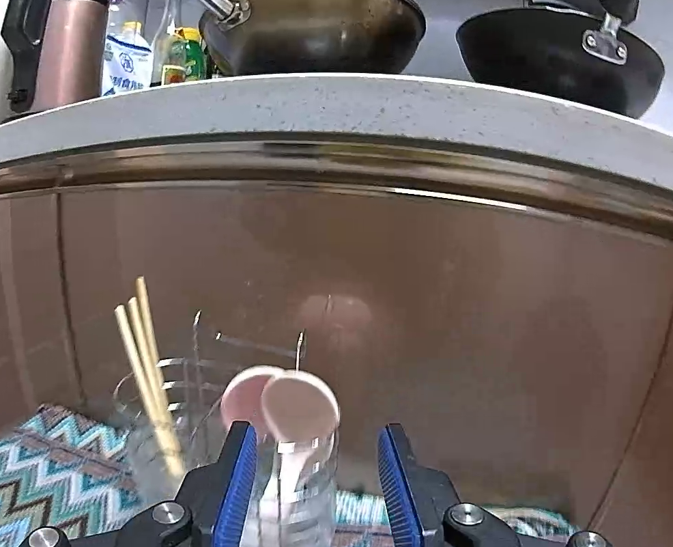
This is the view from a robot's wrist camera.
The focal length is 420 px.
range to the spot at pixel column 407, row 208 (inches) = 11.3
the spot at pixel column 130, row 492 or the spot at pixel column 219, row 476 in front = spot at pixel column 219, row 476
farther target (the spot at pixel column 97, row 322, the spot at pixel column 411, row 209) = spot at pixel column 97, row 322
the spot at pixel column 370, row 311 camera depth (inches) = 12.1
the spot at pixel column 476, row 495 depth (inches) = 12.9
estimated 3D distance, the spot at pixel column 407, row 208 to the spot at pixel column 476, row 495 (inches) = 10.2
